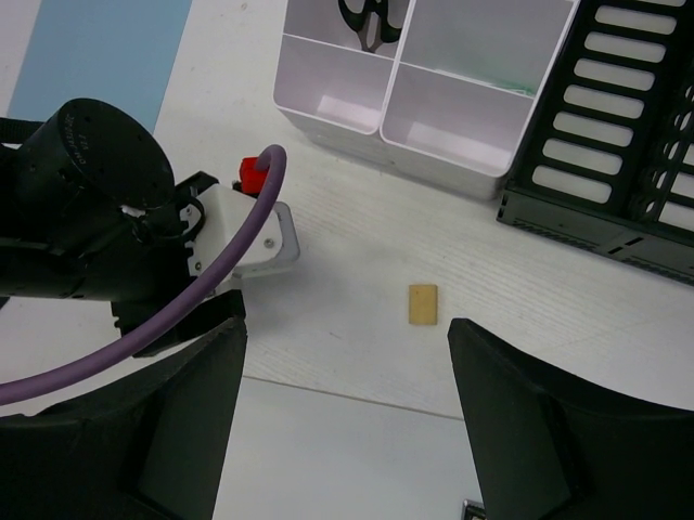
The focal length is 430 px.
Operator: At what distance from the camera does the spot at pixel (162, 431) appear?
Robot: 3.3 inches
Operator: Please give distance of the spot at pixel (543, 231) from the spot at pixel (508, 289).
Robot: 2.1 inches
Operator: Guess how far the spot at pixel (543, 231) is from the lens.
Robot: 12.7 inches
Operator: Tell me the depth offset from the spot at pixel (54, 272) to the spot at pixel (194, 109).
Robot: 8.7 inches
